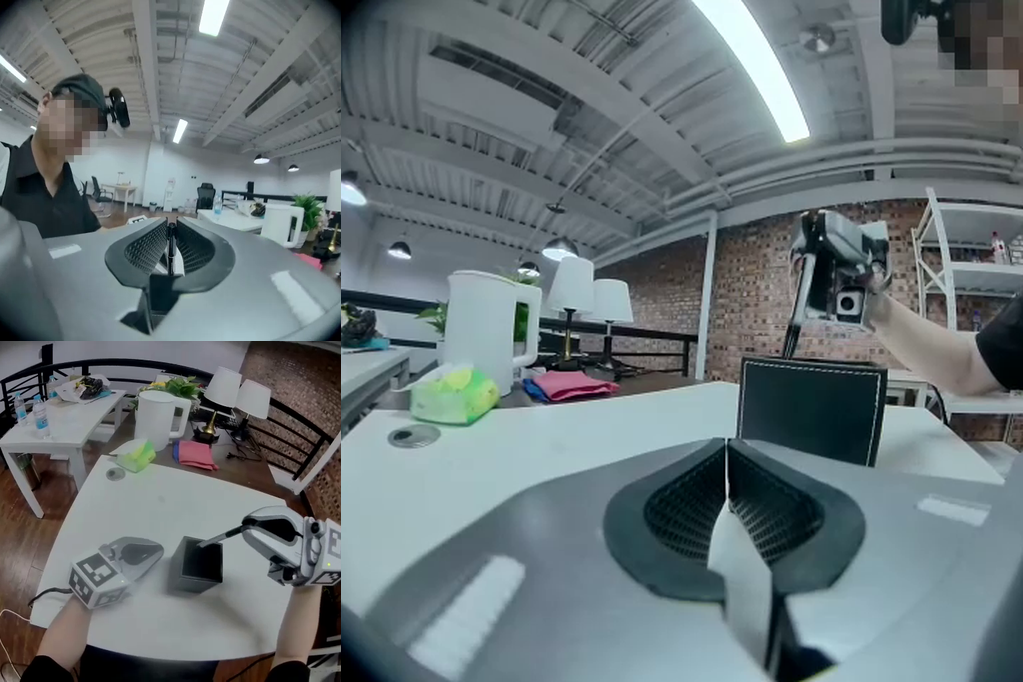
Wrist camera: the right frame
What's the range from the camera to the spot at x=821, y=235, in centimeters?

16

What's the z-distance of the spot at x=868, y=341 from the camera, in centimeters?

140

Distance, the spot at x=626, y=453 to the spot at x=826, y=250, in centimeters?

31

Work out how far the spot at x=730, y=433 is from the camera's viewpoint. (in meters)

0.31

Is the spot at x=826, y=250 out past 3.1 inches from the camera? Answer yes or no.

Yes.

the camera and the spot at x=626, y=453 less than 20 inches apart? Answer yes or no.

Yes.

